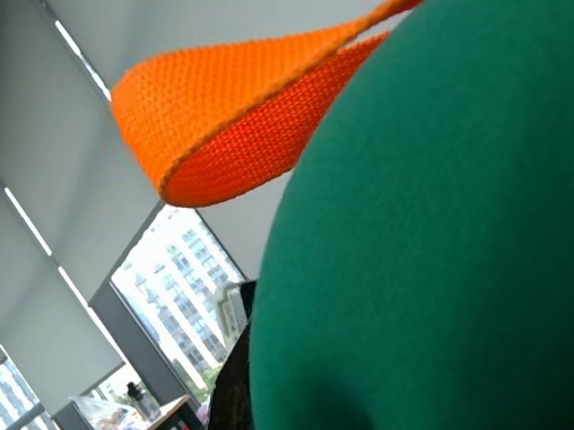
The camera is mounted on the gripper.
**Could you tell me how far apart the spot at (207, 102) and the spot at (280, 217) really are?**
0.8 inches

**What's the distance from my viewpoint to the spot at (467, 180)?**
1.9 inches

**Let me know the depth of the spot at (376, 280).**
2.0 inches

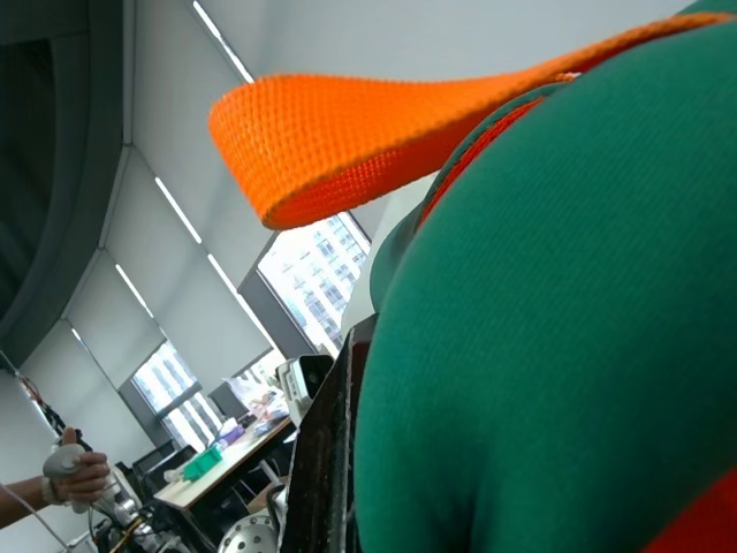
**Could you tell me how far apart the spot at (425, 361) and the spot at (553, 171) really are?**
1.1 inches

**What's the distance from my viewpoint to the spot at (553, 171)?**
2.2 inches

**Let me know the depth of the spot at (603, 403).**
2.1 inches

